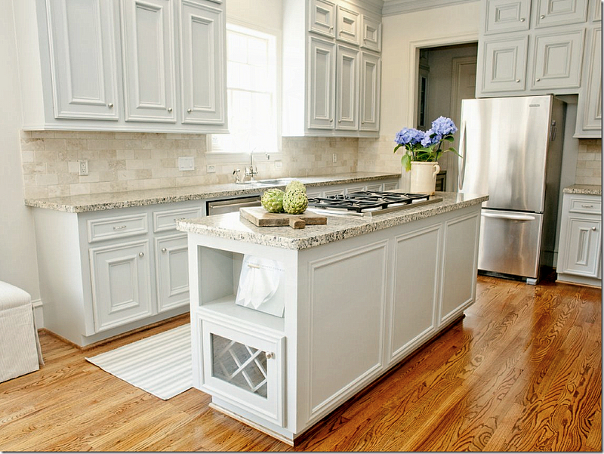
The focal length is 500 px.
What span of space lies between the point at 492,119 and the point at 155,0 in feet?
10.2

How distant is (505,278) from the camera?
4766 millimetres

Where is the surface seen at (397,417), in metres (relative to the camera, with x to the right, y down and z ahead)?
(0.45, 0.89, 2.31)

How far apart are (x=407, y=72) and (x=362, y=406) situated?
14.3 feet

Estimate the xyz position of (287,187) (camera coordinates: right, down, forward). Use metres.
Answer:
(-0.07, -0.19, 2.37)

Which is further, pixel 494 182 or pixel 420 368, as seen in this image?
pixel 494 182

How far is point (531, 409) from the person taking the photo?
2.40 m

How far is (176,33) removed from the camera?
11.6 feet

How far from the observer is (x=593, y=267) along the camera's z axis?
441 cm

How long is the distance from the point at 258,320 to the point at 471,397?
1218mm

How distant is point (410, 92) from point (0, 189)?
433 centimetres

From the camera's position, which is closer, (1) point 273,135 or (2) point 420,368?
(2) point 420,368

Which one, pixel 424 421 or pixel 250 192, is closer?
pixel 424 421

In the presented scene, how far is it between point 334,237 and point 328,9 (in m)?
3.71

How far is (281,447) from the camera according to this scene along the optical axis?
2.06 meters

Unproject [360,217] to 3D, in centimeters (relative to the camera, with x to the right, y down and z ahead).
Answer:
(29, -5, 242)

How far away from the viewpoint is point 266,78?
4.93 meters

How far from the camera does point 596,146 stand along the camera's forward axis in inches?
187

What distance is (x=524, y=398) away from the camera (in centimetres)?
251

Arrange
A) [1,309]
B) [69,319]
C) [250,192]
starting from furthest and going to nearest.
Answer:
[250,192] > [69,319] > [1,309]

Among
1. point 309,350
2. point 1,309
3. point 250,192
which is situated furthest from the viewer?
point 250,192

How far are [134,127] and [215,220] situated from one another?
1.39 meters

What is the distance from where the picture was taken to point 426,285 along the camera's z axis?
2910mm
